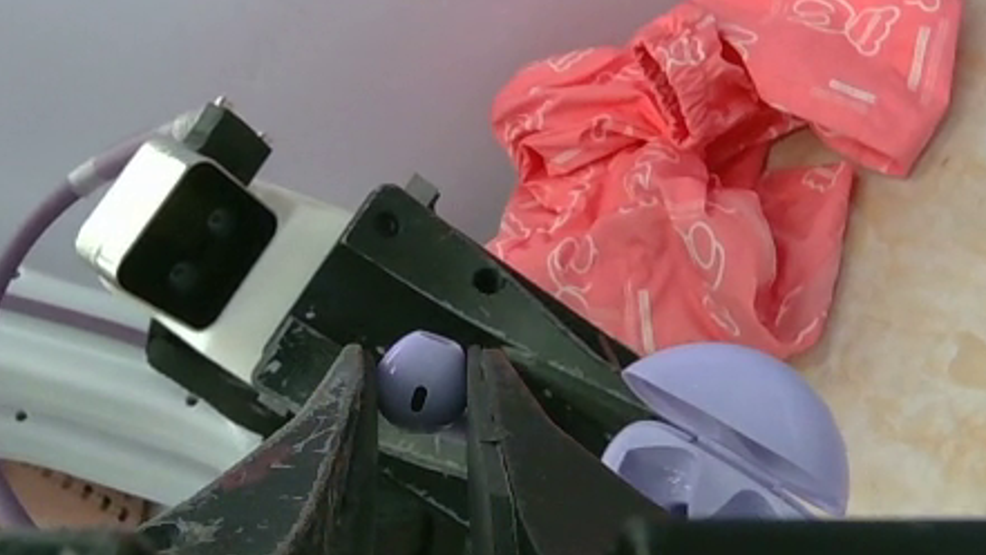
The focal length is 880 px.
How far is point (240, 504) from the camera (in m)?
0.08
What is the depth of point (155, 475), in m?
0.44
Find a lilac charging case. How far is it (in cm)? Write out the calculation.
Position in the image: (741, 444)
Edges: (622, 430), (837, 430)
Apparent span = 837 - 622 = 215 px
Real span ~ 4.1 cm
Depth = focal length * real span / apparent span = 880 * 4.1 / 215 = 16.8 cm
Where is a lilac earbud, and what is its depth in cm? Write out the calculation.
Position in the image: (423, 370)
Edges: (421, 332), (421, 430)
Apparent span = 430 - 332 = 98 px
Real span ~ 1.5 cm
Depth = focal length * real span / apparent span = 880 * 1.5 / 98 = 13.5 cm
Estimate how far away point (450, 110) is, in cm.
72.3
